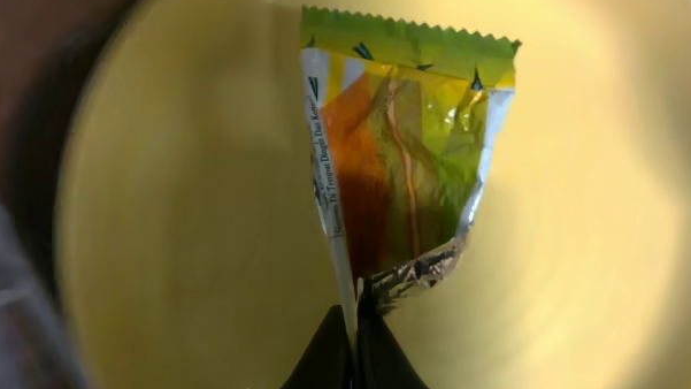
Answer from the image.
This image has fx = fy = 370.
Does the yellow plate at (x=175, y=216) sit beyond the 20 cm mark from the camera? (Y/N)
N
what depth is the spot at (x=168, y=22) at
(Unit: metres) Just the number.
0.108
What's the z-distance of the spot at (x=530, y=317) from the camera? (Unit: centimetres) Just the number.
10.9
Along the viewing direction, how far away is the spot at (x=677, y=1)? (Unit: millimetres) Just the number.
99
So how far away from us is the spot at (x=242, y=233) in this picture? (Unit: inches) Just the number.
4.5
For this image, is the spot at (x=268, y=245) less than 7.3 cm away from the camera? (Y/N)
N
